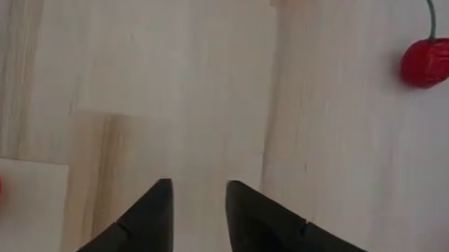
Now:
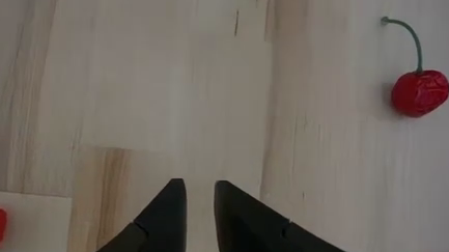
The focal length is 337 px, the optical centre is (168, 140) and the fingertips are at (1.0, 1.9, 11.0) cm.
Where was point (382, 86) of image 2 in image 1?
[391, 53]
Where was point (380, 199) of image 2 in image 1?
[384, 173]
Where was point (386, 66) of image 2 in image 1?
[397, 32]
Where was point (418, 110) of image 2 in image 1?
[428, 80]
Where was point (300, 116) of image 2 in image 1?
[305, 86]
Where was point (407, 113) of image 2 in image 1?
[416, 84]
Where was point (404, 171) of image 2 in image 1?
[411, 144]
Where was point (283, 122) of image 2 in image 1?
[288, 93]
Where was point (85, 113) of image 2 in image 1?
[82, 77]
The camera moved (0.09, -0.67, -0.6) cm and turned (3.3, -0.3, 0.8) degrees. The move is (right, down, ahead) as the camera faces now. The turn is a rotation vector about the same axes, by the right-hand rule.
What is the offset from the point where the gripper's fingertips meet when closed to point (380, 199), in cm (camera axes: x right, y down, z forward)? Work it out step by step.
In image 1: (384, 173)
Lens distortion: small
Corrected for the turn = (384, 173) rotated by (-3.3, 0.3, -0.8) degrees = (389, 190)
Disparity in x = 389 - 380 = 9 px, too small to triangulate
Depth by eye ~ 18.6 cm
Right of the camera = (x - centre x) * depth / focal length = (380 - 168) * 18.6 / 337 = 11.7 cm
Down from the camera = (y - centre y) * depth / focal length = (199 - 140) * 18.6 / 337 = 3.3 cm
From the fingertips = (right, down, depth) - fingertips = (11.7, 3.3, 18.6) - (1.0, 1.9, 11.0) = (10.7, 1.4, 7.6) cm
Would the fingertips close on that exact spot? no
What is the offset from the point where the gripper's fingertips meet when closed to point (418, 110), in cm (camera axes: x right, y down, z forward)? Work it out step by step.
In image 1: (428, 80)
Lens distortion: small
Corrected for the turn = (428, 80) rotated by (-3.3, 0.3, -0.8) degrees = (428, 96)
Disparity in y = 96 - 110 = -14 px
Pixels from centre = 96 - 140 = -44 px
Depth = (focal length * move down - pixels from centre * move ahead) / disparity = (337 * (-0.67) - (-44) * (-0.6)) / (-14) = (-225.79 - 26.4) / (-14) = -252.19 / (-14) = 18.0 cm
Right of the camera = (x - centre x) * depth / focal length = (418 - 168) * 18.0 / 337 = 13.4 cm
Down from the camera = (y - centre y) * depth / focal length = (110 - 140) * 18.0 / 337 = -1.6 cm
From the fingertips = (right, down, depth) - fingertips = (13.4, -1.6, 18.0) - (1.0, 1.9, 11.0) = (12.4, -3.5, 7.0) cm
Would the fingertips close on that exact spot? no
